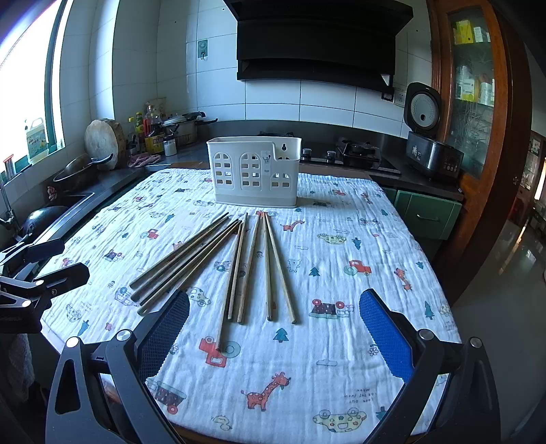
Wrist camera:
Say how far pixel x=302, y=69 is from pixel x=271, y=139.
1. 23 centimetres
2. 84 centimetres
3. 44 centimetres
4. 12 centimetres
Answer:
2.
Say how far pixel x=410, y=189 is from pixel x=298, y=127.
1. 104 centimetres
2. 149 centimetres
3. 72 centimetres
Answer:
3.
Say how far pixel x=287, y=127 is from pixel x=384, y=218.
1. 269 centimetres
2. 158 centimetres
3. 458 centimetres
4. 93 centimetres
Answer:
4.
Which lies at a shorter distance from the camera: pixel x=298, y=127 or pixel x=271, y=139?
1. pixel x=298, y=127
2. pixel x=271, y=139
Answer:
2.
Work out how much farther pixel x=287, y=127 lies from the camera than pixel x=302, y=69 does.
1. 24 centimetres
2. 12 centimetres
Answer:
1.
At what distance from the camera does pixel x=384, y=218 appear?
1. 43 centimetres
2. 87 centimetres
Answer:
1.
